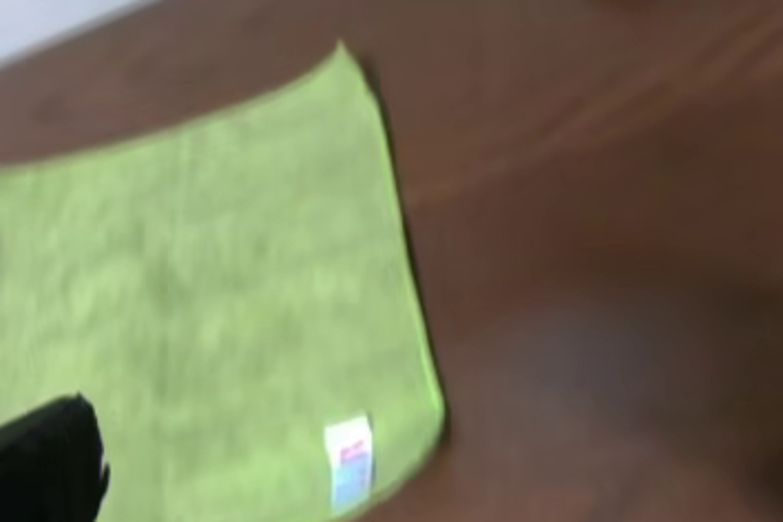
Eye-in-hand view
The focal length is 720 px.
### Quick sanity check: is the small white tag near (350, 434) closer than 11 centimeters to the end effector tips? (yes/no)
no

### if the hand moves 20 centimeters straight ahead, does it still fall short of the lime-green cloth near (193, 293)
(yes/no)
yes

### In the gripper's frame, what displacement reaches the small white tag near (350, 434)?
4.6 centimeters left, 17.0 centimeters down and 19.2 centimeters forward

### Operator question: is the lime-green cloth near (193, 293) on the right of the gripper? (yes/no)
no

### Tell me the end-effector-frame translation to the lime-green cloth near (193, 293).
15.0 centimeters left, 15.3 centimeters down and 29.0 centimeters forward

